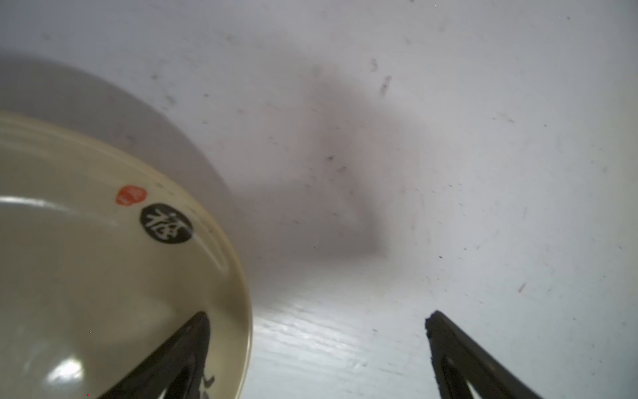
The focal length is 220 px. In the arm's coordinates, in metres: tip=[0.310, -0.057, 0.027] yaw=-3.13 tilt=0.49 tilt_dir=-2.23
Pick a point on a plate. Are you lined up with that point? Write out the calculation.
Plate: pixel (86, 276)
Where the gripper would land: (307, 301)
Gap right in the picture ≈ -0.085 m
Gap up in the picture ≈ 0.023 m
Picture right, in the arm's axes = (cos(yaw), sin(yaw)) = (cos(-3.13), sin(-3.13)) = (-1.000, -0.012)
Picture up, in the arm's axes = (-sin(yaw), cos(yaw)) = (0.012, -1.000)
Move = gap right × picture right + gap up × picture up = -0.085 × (-1.000, -0.012) + 0.023 × (0.012, -1.000) = (0.085, -0.022) m
Goal = tip + move = (0.310, -0.057) + (0.085, -0.022) = (0.395, -0.079) m
Distance to move = √(0.085² + (-0.022)²) = 0.088 m
Lined up (within 0.02 m)? 0.088 ≥ 0.02, so no
